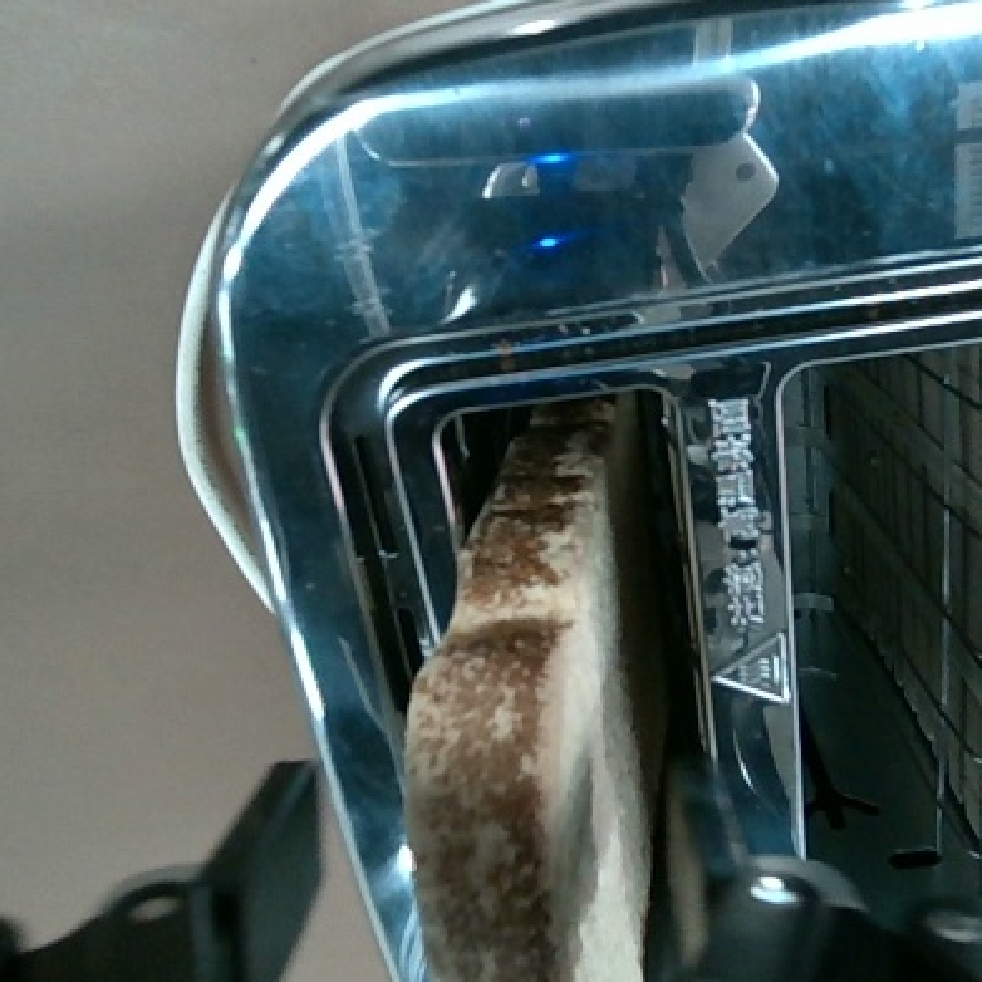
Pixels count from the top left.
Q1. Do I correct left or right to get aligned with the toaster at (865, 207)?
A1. Right.

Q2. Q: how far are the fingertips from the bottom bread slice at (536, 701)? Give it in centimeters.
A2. 4 cm.

